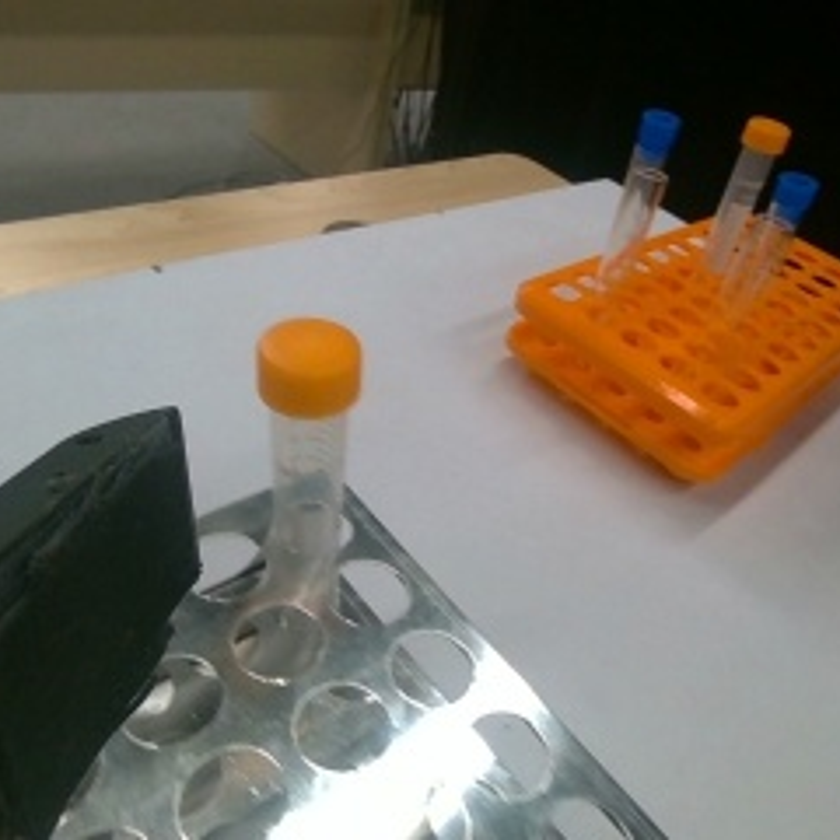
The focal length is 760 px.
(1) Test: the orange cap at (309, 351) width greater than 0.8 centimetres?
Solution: yes
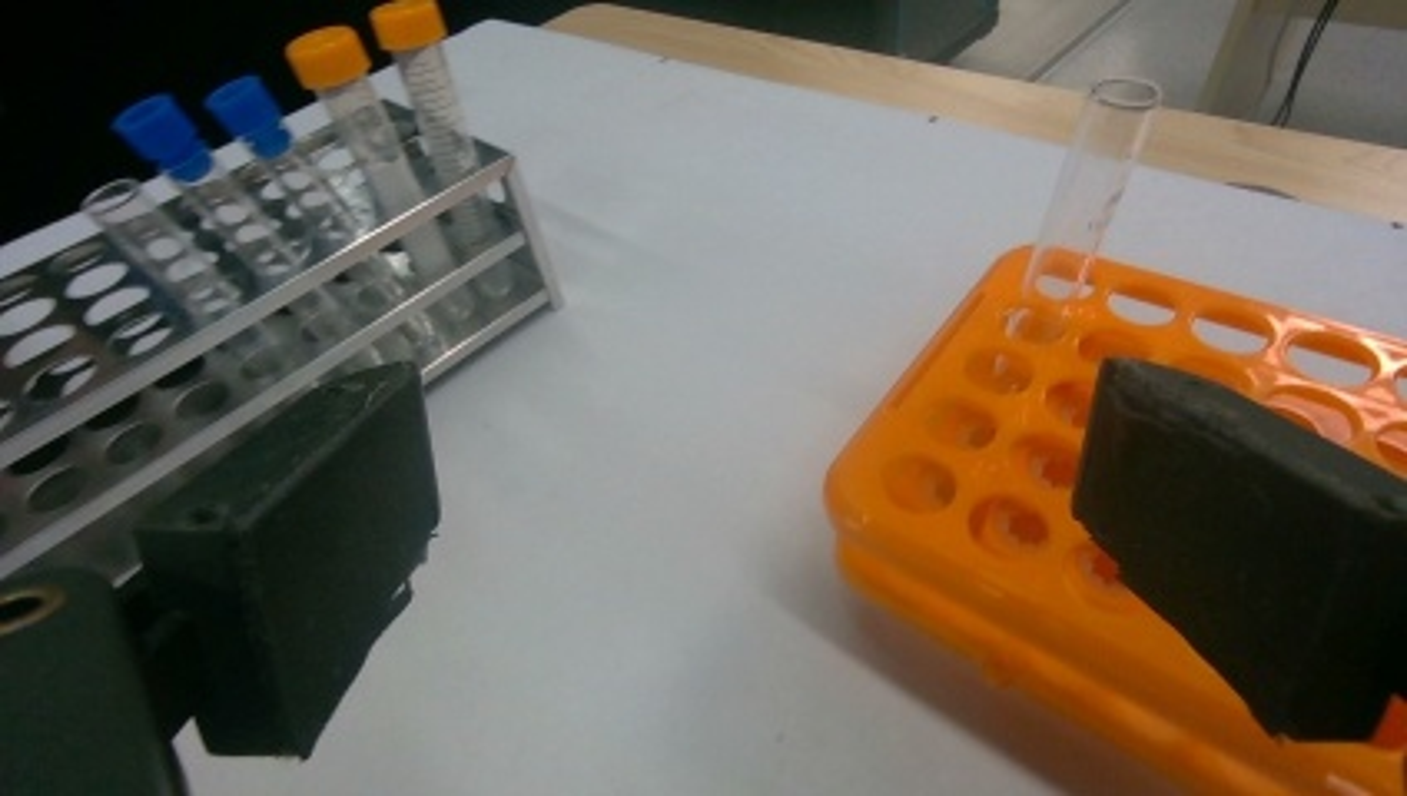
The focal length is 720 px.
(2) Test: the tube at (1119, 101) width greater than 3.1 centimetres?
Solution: no
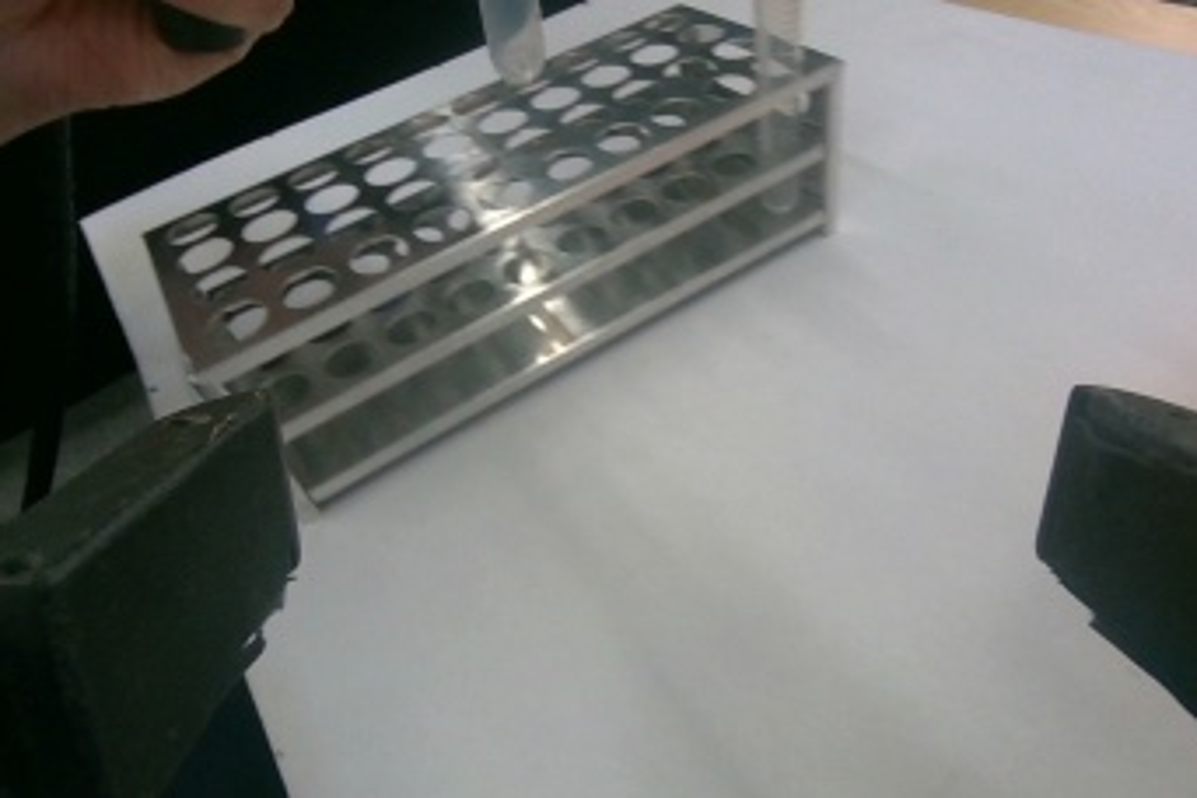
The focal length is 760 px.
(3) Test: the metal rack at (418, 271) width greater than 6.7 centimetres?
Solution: yes
